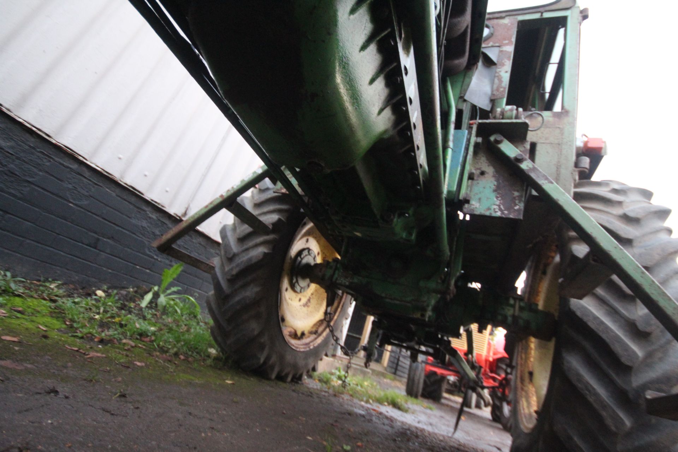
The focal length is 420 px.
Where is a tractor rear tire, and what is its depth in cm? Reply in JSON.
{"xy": [261, 292], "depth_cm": 268.7}
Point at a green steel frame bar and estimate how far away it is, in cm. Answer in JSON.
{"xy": [207, 213], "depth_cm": 236.7}
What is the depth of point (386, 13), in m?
1.285
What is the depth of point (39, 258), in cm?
337.8
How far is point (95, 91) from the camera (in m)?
3.669
